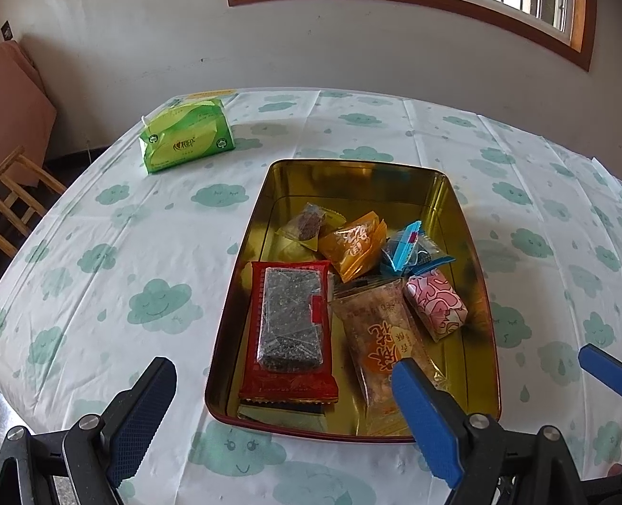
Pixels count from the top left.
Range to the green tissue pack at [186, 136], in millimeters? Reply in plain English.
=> The green tissue pack at [186, 136] appears at a camera distance of 358 millimeters.
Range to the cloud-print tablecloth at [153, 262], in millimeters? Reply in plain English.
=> The cloud-print tablecloth at [153, 262] appears at a camera distance of 267 millimeters.
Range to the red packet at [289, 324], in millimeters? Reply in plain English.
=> The red packet at [289, 324] appears at a camera distance of 160 millimeters.
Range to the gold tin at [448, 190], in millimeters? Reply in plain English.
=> The gold tin at [448, 190] appears at a camera distance of 253 millimeters.
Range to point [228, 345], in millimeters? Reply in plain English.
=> Point [228, 345] appears at a camera distance of 172 millimeters.
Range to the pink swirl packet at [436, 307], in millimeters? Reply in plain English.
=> The pink swirl packet at [436, 307] appears at a camera distance of 198 millimeters.
